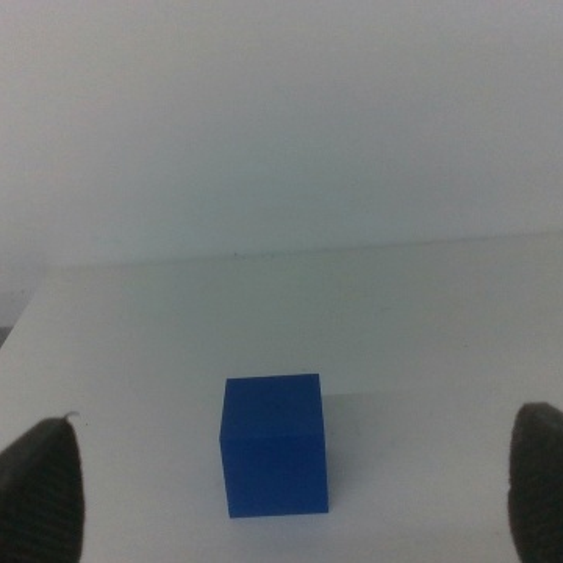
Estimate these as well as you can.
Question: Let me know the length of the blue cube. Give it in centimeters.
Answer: 7.0

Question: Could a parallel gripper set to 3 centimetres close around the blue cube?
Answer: No

